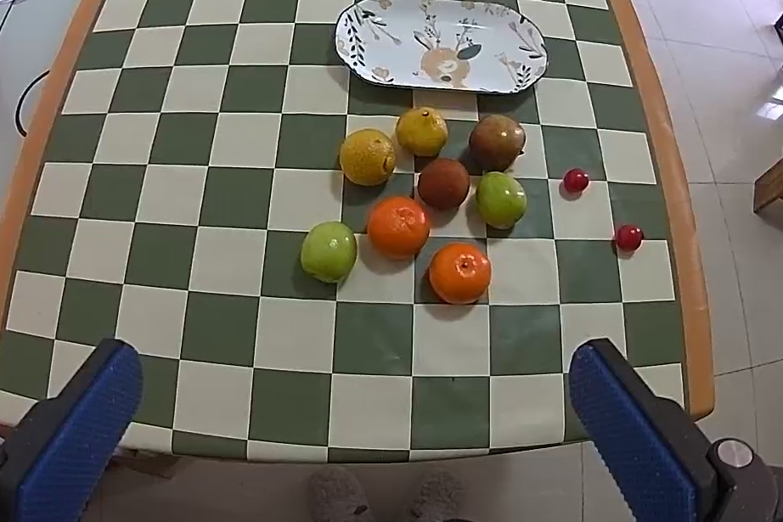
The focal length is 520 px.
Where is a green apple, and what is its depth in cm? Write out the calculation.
Pixel: (329, 251)
Edges: (316, 278), (343, 223)
Span in pixels = √((343 − 316)² + (278 − 223)²) = 61 px
True span ≈ 6.2 cm
Depth = focal length × true span / span in pixels = 520 × 6.2 / 61 = 52.9 cm
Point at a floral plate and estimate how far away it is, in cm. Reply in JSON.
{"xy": [408, 41], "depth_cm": 67.2}
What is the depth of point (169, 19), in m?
0.711
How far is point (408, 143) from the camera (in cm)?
57.4
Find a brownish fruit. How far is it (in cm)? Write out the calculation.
Pixel: (442, 182)
Edges: (417, 184), (469, 184)
Span in pixels = 469 − 417 = 52 px
True span ≈ 5.5 cm
Depth = focal length × true span / span in pixels = 520 × 5.5 / 52 = 55.0 cm
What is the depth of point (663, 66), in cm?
158.7
